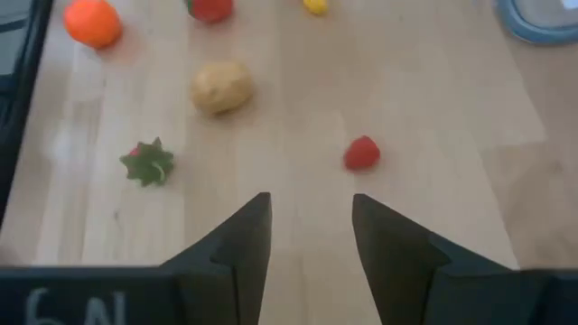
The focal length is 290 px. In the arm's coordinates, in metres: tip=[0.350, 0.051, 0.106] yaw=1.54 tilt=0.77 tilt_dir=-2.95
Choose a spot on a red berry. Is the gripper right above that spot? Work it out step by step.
Red berry: at (362, 156)
Spot straight below the gripper: (335, 244)
Offset right in the picture ≈ 0.023 m
Offset up in the picture ≈ 0.060 m
Picture right, in the arm's axes = (cos(yaw), sin(yaw)) = (cos(1.54), sin(1.54)) = (0.031, 1.000)
Picture up, in the arm's axes = (-sin(yaw), cos(yaw)) = (-1.000, 0.031)
Move = offset right × picture right + offset up × picture up = 0.023 × (0.031, 1.000) + 0.060 × (-1.000, 0.031) = (-0.059, 0.025) m
Goal = tip + move = (0.350, 0.051) + (-0.059, 0.025) = (0.291, 0.076) m
Length of the move = √((-0.059)² + 0.025²) = 0.064 m
Lined up (within 0.02 m)? 0.064 ≥ 0.02, so no
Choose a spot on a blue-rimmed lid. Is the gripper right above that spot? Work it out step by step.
Blue-rimmed lid: at (540, 21)
Spot straight below the gripper: (335, 244)
Offset right in the picture ≈ 0.170 m
Offset up in the picture ≈ 0.165 m
Picture right, in the arm's axes = (cos(yaw), sin(yaw)) = (cos(1.54), sin(1.54)) = (0.031, 1.000)
Picture up, in the arm's axes = (-sin(yaw), cos(yaw)) = (-1.000, 0.031)
Move = offset right × picture right + offset up × picture up = 0.170 × (0.031, 1.000) + 0.165 × (-1.000, 0.031) = (-0.160, 0.175) m
Goal = tip + move = (0.350, 0.051) + (-0.160, 0.175) = (0.190, 0.226) m
Length of the move = √((-0.160)² + 0.175²) = 0.237 m
Lined up (within 0.02 m)? 0.237 ≥ 0.02, so no
